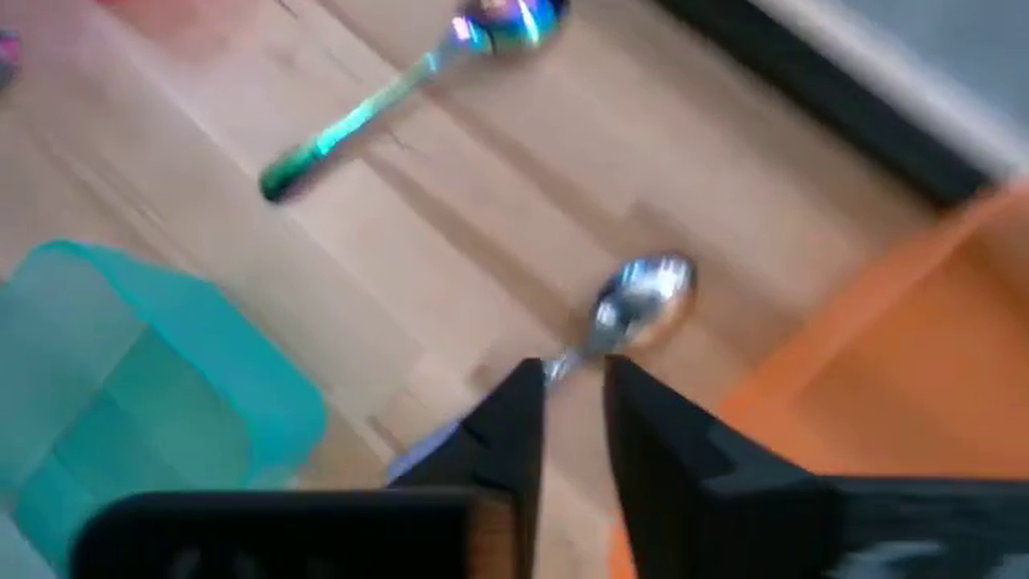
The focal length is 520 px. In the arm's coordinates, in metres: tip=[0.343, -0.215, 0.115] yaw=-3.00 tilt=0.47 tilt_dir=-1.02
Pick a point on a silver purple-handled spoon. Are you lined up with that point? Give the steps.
Silver purple-handled spoon: pixel (645, 298)
Where the gripper would land: (603, 349)
Error right in the image ≈ 0.017 m
Error up in the image ≈ 0.022 m
Image right, in the arm's axes = (cos(yaw), sin(yaw)) = (cos(-3.00), sin(-3.00)) = (-0.990, -0.141)
Image up, in the arm's axes = (-sin(yaw), cos(yaw)) = (0.141, -0.990)
Move = error right × image right + error up × image up = 0.017 × (-0.990, -0.141) + 0.022 × (0.141, -0.990) = (-0.014, -0.024) m
New position = tip + move = (0.343, -0.215) + (-0.014, -0.024) = (0.329, -0.239) m
Distance to move = √((-0.014)² + (-0.024)²) = 0.028 m
Lined up (within 0.02 m)? 0.028 ≥ 0.02, so no
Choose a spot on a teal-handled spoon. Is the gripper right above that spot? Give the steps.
Teal-handled spoon: pixel (499, 26)
Where the gripper would land: (603, 349)
Error right in the image ≈ -0.044 m
Error up in the image ≈ 0.143 m
Image right, in the arm's axes = (cos(yaw), sin(yaw)) = (cos(-3.00), sin(-3.00)) = (-0.990, -0.141)
Image up, in the arm's axes = (-sin(yaw), cos(yaw)) = (0.141, -0.990)
Move = error right × image right + error up × image up = -0.044 × (-0.990, -0.141) + 0.143 × (0.141, -0.990) = (0.064, -0.135) m
New position = tip + move = (0.343, -0.215) + (0.064, -0.135) = (0.407, -0.350) m
Distance to move = √(0.064² + (-0.135)²) = 0.149 m
Lined up (within 0.02 m)? 0.149 ≥ 0.02, so no
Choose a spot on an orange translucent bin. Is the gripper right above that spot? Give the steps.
Orange translucent bin: pixel (888, 394)
Where the gripper would land: (603, 349)
Error right in the image ≈ 0.114 m
Error up in the image ≈ -0.018 m
Image right, in the arm's axes = (cos(yaw), sin(yaw)) = (cos(-3.00), sin(-3.00)) = (-0.990, -0.141)
Image up, in the arm's axes = (-sin(yaw), cos(yaw)) = (0.141, -0.990)
Move = error right × image right + error up × image up = 0.114 × (-0.990, -0.141) + (-0.018) × (0.141, -0.990) = (-0.115, 0.002) m
New position = tip + move = (0.343, -0.215) + (-0.115, 0.002) = (0.228, -0.213) m
Distance to move = √((-0.115)² + 0.002²) = 0.115 m
Lined up (within 0.02 m)? 0.115 ≥ 0.02, so no
